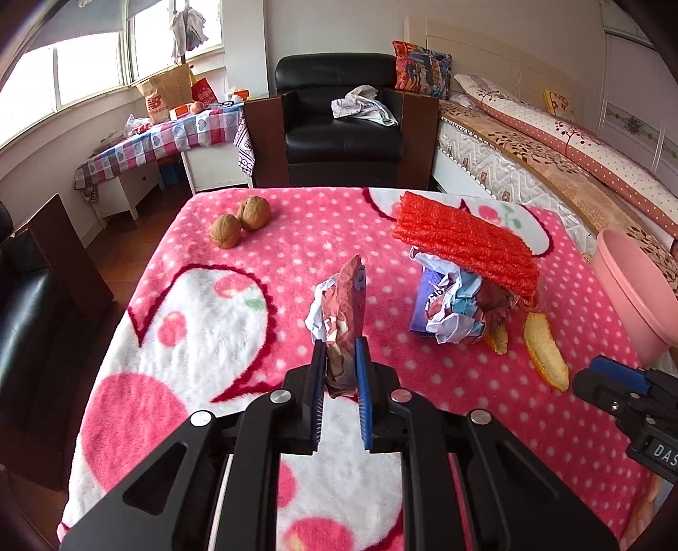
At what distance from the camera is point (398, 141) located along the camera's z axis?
107.1cm

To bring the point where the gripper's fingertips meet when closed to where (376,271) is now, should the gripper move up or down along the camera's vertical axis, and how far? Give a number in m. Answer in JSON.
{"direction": "up", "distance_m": 0.042}

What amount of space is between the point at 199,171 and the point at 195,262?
1280 millimetres

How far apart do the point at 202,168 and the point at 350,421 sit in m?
1.439

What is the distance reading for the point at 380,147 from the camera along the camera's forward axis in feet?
3.554

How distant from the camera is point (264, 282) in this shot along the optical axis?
0.208 metres

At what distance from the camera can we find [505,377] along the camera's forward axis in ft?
0.478

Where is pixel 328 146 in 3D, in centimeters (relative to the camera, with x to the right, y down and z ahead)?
(-5.4, -59.9, 107.2)

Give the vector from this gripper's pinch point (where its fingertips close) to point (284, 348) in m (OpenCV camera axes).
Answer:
(-0.037, 0.011, 0.037)

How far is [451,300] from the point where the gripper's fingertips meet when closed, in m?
0.066

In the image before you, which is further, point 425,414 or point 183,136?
point 183,136

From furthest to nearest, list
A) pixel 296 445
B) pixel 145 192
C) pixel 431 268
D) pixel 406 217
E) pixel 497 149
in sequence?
pixel 145 192
pixel 497 149
pixel 431 268
pixel 406 217
pixel 296 445

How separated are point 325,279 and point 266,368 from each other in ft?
0.285

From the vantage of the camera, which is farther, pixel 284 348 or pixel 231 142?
pixel 231 142

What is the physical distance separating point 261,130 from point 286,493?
4.106 ft

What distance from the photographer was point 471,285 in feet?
0.424

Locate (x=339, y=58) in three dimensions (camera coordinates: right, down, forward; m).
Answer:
(-0.006, -1.345, 1.167)

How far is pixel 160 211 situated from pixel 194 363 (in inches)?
64.05

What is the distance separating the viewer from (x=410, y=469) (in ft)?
0.158

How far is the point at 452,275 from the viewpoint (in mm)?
139

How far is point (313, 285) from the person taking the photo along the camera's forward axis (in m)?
0.207

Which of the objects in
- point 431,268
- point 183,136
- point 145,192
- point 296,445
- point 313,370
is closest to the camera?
point 296,445

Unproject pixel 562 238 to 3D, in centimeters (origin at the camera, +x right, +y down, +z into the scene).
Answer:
(29.1, -5.4, 24.5)

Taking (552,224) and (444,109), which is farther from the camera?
(444,109)

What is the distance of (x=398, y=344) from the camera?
0.169m

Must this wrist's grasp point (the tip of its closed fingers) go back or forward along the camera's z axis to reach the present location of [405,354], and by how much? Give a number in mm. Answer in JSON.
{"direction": "forward", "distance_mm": 33}

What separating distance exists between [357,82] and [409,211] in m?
1.587
